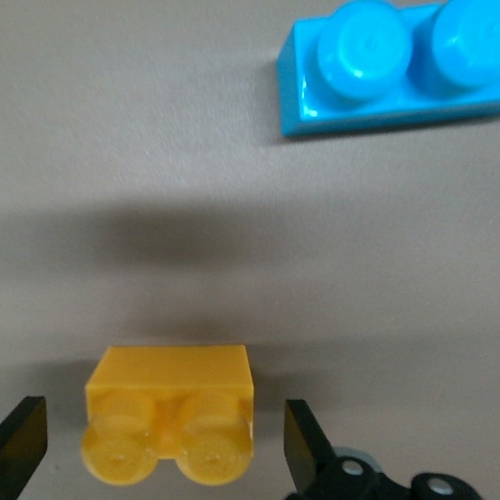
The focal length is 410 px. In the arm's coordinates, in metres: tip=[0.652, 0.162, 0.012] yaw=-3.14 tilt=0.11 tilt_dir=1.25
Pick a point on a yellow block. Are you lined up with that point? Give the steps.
Yellow block: at (179, 403)
Where the gripper would land: (167, 407)
Offset right in the image ≈ 0.006 m
Offset up in the image ≈ 0.008 m
Image right, in the arm's axes = (cos(yaw), sin(yaw)) = (cos(-3.14), sin(-3.14)) = (-1.000, -0.002)
Image up, in the arm's axes = (-sin(yaw), cos(yaw)) = (0.002, -1.000)
Move = offset right × image right + offset up × image up = 0.006 × (-1.000, -0.002) + 0.008 × (0.002, -1.000) = (-0.006, -0.008) m
Target = tip + move = (0.652, 0.162) + (-0.006, -0.008) = (0.646, 0.154) m
Distance to move = √((-0.006)² + (-0.008)²) = 0.010 m
Lined up (within 0.02 m)? 0.010 < 0.02, so yes
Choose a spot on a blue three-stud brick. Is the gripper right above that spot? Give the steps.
Blue three-stud brick: at (373, 65)
Where the gripper would land: (167, 407)
Offset right in the image ≈ 0.064 m
Offset up in the image ≈ 0.122 m
Image right, in the arm's axes = (cos(yaw), sin(yaw)) = (cos(-3.14), sin(-3.14)) = (-1.000, -0.002)
Image up, in the arm's axes = (-sin(yaw), cos(yaw)) = (0.002, -1.000)
Move = offset right × image right + offset up × image up = 0.064 × (-1.000, -0.002) + 0.122 × (0.002, -1.000) = (-0.064, -0.122) m
Target = tip + move = (0.652, 0.162) + (-0.064, -0.122) = (0.588, 0.040) m
Distance to move = √((-0.064)² + (-0.122)²) = 0.138 m
Lined up (within 0.02 m)? 0.138 ≥ 0.02, so no
